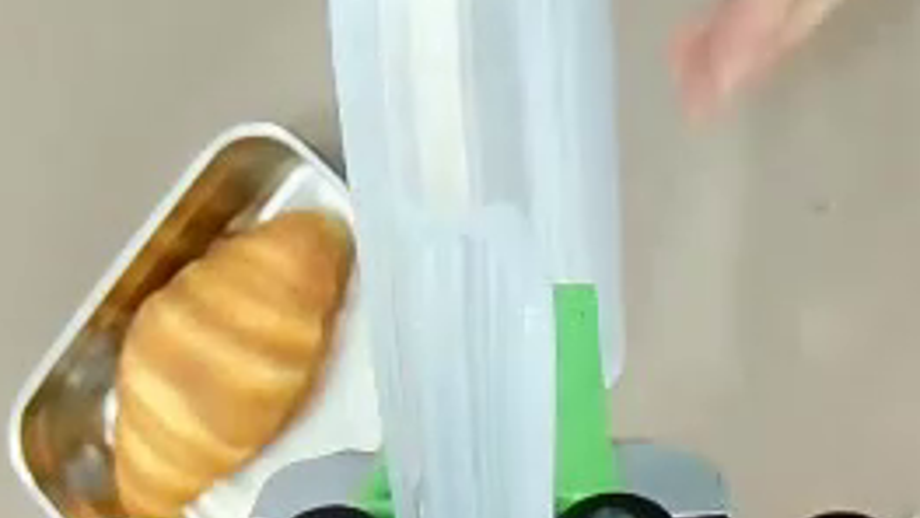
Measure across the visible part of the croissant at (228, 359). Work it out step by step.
Physical size ≈ 6.9 cm
Edge pixels: (161, 292), (290, 421)
Size in the image = √((290 − 161)² + (421 − 292)²) = 182 px
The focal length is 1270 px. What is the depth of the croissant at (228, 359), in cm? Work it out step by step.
Distance from the camera = focal length × physical size ÷ size in the image = 1270 × 6.9 ÷ 182 = 48.1 cm
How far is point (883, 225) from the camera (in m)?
0.438
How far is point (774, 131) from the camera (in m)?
0.449
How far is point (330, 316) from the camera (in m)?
0.476
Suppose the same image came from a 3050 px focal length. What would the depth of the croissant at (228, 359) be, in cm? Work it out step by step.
Distance from the camera = focal length × physical size ÷ size in the image = 3050 × 6.9 ÷ 182 = 115.6 cm
